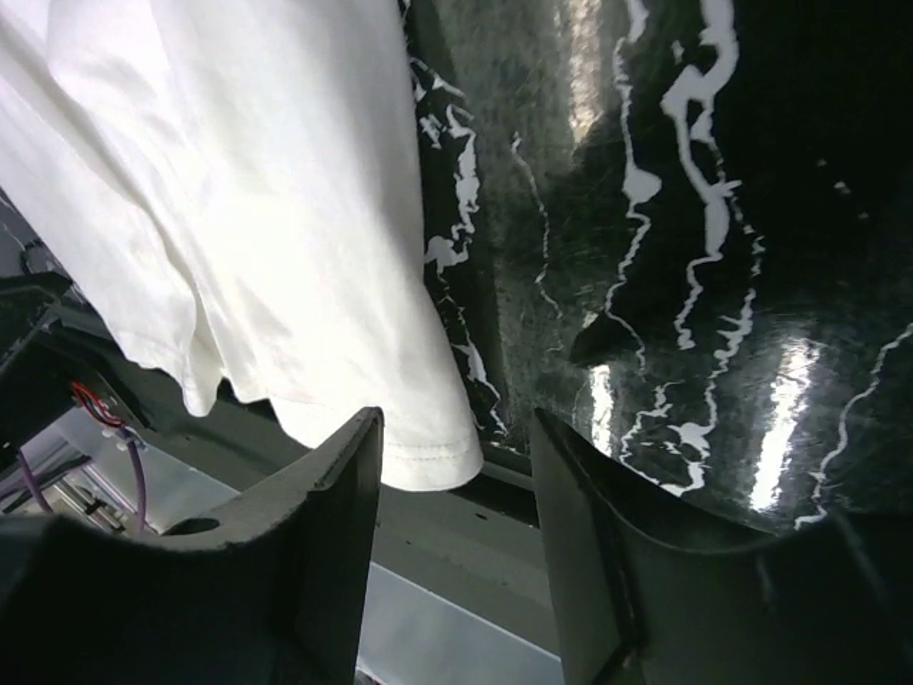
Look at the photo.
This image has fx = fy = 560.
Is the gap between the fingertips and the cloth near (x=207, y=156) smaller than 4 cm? No
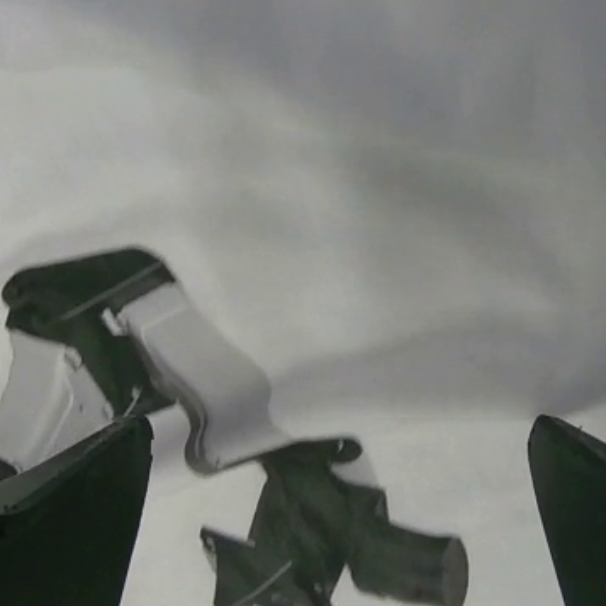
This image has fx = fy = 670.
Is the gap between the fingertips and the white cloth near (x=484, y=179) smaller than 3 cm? No
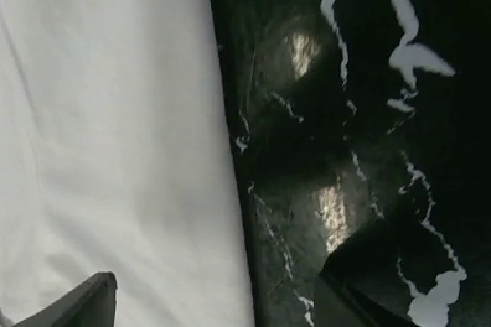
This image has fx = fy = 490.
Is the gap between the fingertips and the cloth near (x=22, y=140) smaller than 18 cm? Yes
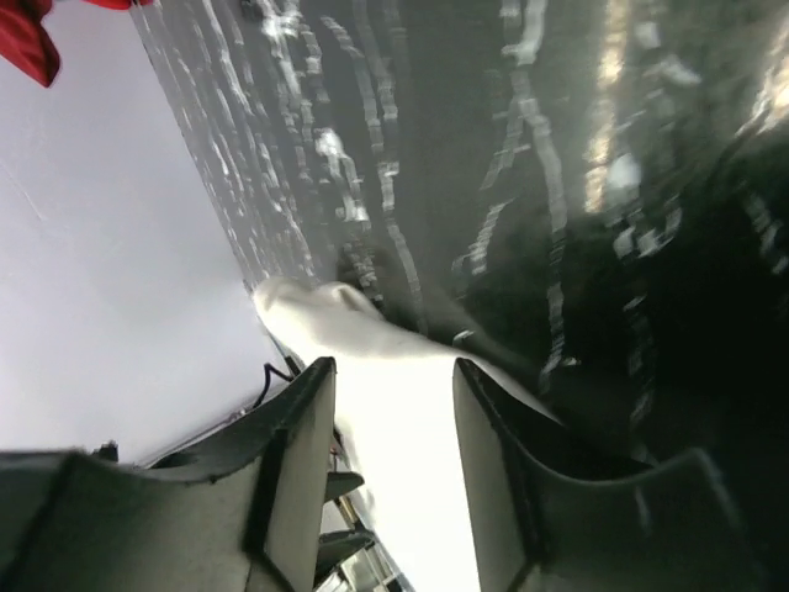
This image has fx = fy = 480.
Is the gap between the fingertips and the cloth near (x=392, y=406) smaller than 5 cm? No
